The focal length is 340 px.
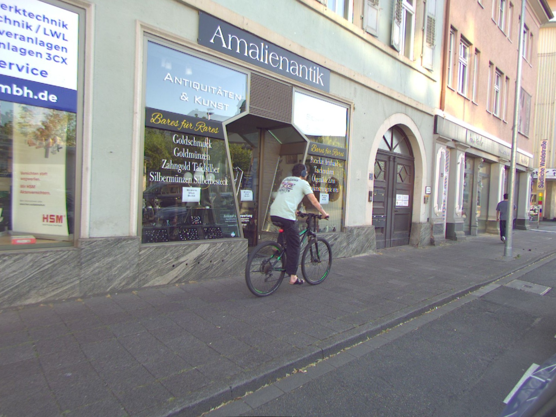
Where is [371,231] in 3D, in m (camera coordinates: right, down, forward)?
(2.24, 0.52, 8.34)

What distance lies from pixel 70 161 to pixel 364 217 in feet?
20.4

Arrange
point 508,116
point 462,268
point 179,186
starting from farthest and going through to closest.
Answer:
point 508,116 → point 462,268 → point 179,186

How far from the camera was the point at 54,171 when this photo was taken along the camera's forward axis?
3971mm

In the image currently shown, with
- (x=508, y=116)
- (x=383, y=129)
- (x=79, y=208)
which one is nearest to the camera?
(x=79, y=208)

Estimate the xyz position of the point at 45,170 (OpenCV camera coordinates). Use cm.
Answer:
(-281, -45, 406)

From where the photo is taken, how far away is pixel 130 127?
4.38 m

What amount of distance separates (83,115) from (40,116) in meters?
0.65

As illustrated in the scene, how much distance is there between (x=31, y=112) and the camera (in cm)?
408

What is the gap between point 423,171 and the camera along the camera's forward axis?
1028 cm

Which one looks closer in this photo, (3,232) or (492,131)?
(3,232)

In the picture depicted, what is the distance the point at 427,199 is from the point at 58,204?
9.40m

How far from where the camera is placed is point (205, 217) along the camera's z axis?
262 inches

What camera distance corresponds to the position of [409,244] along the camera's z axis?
9.97 metres

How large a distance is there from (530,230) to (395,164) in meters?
12.2

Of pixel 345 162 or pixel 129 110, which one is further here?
pixel 345 162

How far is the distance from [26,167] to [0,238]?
2.94 ft

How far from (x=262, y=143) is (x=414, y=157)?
5384mm

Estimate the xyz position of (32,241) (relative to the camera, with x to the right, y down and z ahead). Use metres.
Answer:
(-2.80, 0.36, 3.83)

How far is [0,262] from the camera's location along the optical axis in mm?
3457

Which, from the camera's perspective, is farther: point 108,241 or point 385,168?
point 385,168

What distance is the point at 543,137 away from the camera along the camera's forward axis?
3157 centimetres

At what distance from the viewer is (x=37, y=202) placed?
13.4 feet
